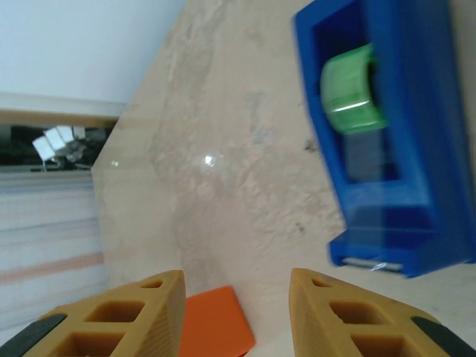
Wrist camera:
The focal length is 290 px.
Tell me how much farther the gripper must advance to line up with the paper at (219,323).
[A] 204 mm
[B] 137 mm
[B]

Camera distance of the tape dispenser?
[A] 223 mm
[B] 141 mm
[B]

how much further does the gripper need to advance to be level with the green roll
[A] 67 mm
[B] 103 mm
[C] 44 mm
[A]

For alignment with the tape dispenser, how should the TCP move across and up or down in its own frame?
[A] 71 mm left; 21 mm down
[B] 71 mm right; 21 mm down
[C] 71 mm left; 21 mm up
[D] 71 mm right; 21 mm up
[D]

Which way, and how far, should the hand shift sideways to be centered on the green roll?
[A] 50 mm left
[B] 50 mm right
[B]

left or right of the jaws: the paper
[A] left
[B] right
[A]

